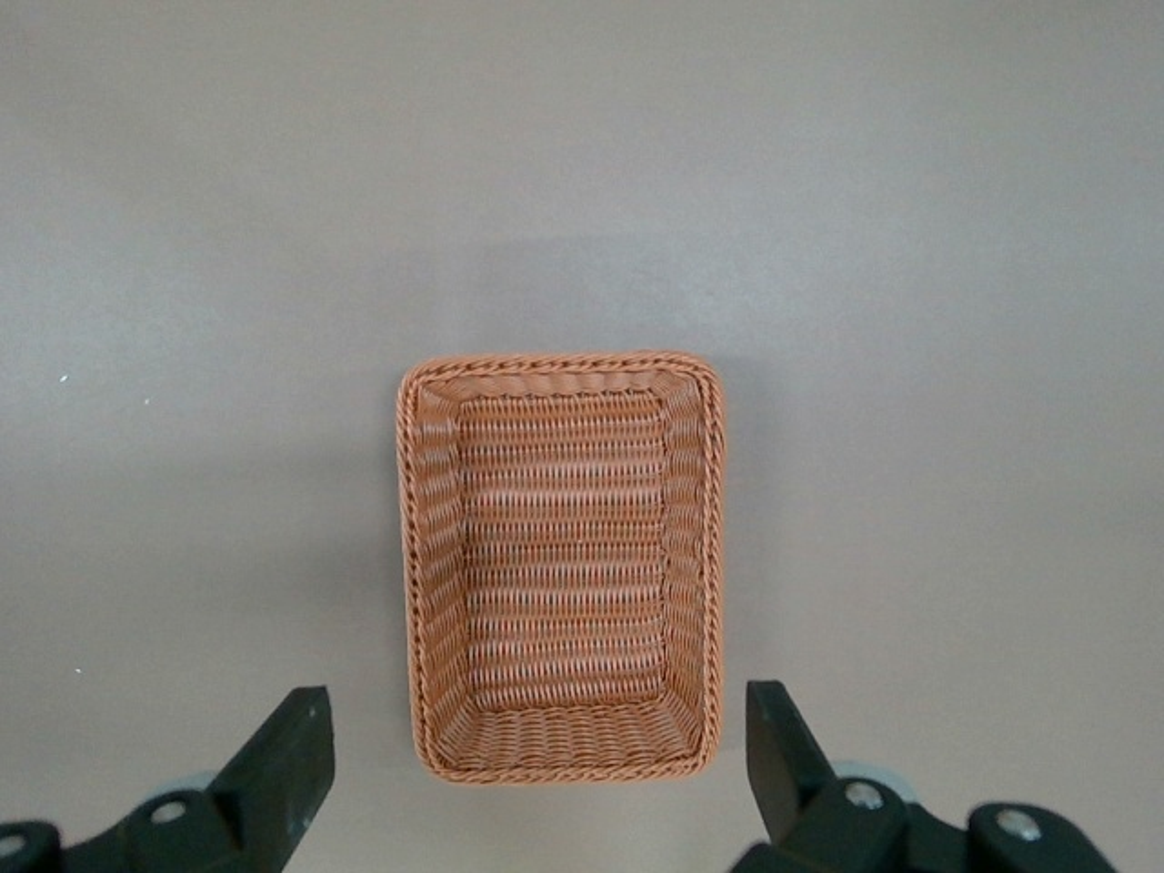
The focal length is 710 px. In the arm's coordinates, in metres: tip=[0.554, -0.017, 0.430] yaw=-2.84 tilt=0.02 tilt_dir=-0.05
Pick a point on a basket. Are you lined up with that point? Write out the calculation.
Basket: at (564, 473)
Where the gripper would land: (578, 457)
Error right in the image ≈ -0.011 m
Error up in the image ≈ -0.013 m
Image right, in the arm's axes = (cos(yaw), sin(yaw)) = (cos(-2.84), sin(-2.84)) = (-0.955, -0.297)
Image up, in the arm's axes = (-sin(yaw), cos(yaw)) = (0.297, -0.955)
Move = error right × image right + error up × image up = -0.011 × (-0.955, -0.297) + (-0.013) × (0.297, -0.955) = (0.007, 0.016) m
New position = tip + move = (0.554, -0.017) + (0.007, 0.016) = (0.561, -0.001) m
Distance to move = √(0.007² + 0.016²) = 0.017 m
Lined up (within 0.02 m)? 0.017 < 0.02, so yes
